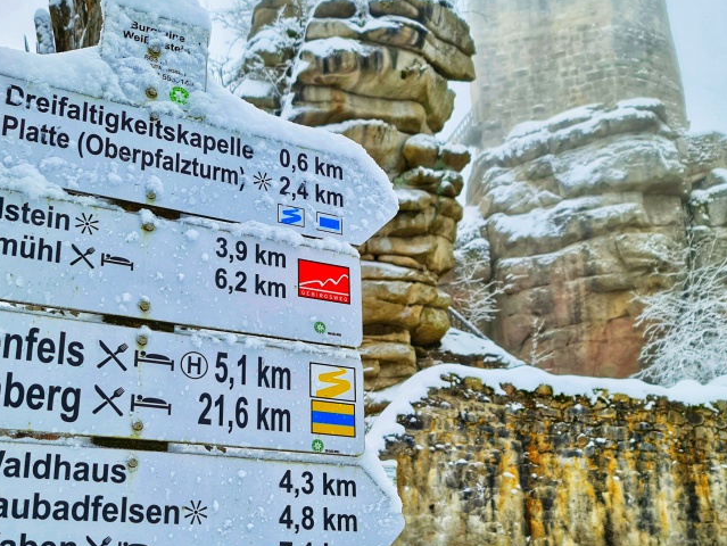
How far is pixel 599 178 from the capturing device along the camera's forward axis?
21.0m

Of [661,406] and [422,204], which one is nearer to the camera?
[661,406]

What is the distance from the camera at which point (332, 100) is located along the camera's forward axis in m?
13.2

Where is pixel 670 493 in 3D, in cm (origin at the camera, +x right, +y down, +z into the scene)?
(336, 242, 826)

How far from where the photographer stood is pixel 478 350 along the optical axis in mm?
14705

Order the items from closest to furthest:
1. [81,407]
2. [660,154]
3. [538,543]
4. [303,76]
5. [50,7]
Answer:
[81,407], [50,7], [538,543], [303,76], [660,154]

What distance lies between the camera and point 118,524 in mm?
1711

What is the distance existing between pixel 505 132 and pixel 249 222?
24.2m

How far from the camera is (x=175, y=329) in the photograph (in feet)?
6.60

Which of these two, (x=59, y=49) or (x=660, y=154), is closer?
(x=59, y=49)

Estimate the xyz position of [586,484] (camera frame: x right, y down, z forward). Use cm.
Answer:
(236, 225, 797)

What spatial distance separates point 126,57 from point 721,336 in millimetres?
18503

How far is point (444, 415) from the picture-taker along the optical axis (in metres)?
7.71

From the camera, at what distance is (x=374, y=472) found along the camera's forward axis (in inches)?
82.8

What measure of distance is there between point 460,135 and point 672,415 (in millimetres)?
19525

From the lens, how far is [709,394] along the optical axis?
30.0ft

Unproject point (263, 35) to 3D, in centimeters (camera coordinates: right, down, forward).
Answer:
(-187, -436, 1416)

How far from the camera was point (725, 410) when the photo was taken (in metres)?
9.01

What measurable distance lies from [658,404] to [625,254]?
1175 centimetres

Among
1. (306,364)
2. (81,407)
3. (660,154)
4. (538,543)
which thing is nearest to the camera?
(81,407)

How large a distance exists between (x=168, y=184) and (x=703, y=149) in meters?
23.2

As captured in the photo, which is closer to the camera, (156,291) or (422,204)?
(156,291)

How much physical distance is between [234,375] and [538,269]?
19057 millimetres
